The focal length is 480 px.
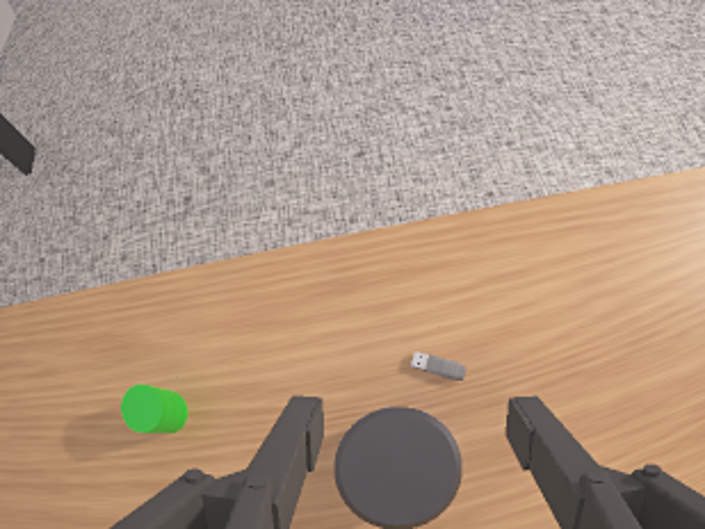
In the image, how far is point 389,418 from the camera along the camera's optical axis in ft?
0.86

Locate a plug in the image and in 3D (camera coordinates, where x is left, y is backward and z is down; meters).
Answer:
[439, 365], at (-0.068, -0.369, 0.081)

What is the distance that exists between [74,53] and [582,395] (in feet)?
6.97

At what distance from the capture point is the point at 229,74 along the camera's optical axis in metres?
1.50

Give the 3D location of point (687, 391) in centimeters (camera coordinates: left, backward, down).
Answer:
(-30.0, -34.7, 11.9)

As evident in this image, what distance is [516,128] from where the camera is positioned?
1.35 meters

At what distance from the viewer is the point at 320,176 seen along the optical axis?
133.7 centimetres

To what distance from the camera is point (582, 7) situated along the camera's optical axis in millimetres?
1526

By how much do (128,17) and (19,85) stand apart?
1.873 feet

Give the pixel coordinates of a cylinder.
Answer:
(154,409)

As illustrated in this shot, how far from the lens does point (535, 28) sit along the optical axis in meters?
1.49

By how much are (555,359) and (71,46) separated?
7.035ft

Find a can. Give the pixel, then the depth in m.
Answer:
[398, 468], 0.253 m

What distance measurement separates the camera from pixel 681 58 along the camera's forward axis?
142.3 centimetres

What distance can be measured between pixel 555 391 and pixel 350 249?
0.21 metres

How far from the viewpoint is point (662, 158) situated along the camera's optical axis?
1281 millimetres

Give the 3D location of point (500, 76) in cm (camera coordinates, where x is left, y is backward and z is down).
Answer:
(-47.8, -142.1, -61.4)
